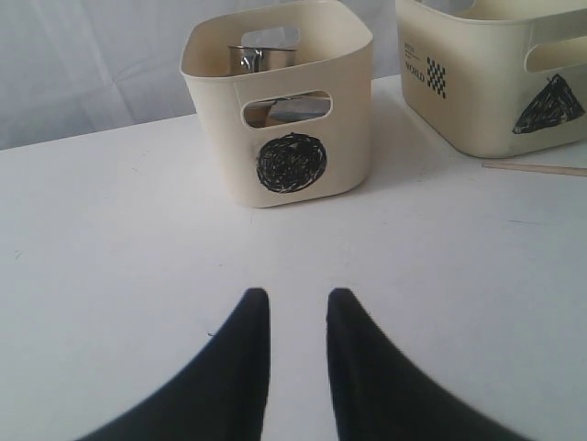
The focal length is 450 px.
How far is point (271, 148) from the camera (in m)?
0.445
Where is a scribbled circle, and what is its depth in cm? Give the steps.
Pixel: (292, 160)
Edges: (257, 174), (324, 152)
Span in the image = √((324 − 257)² + (174 − 152)²) = 71 px
Real span ≈ 7.2 cm
Depth = focal length × real span ÷ span in the image = 450 × 7.2 ÷ 71 = 45.6 cm
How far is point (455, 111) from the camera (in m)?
0.509
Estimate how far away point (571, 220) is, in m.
0.410
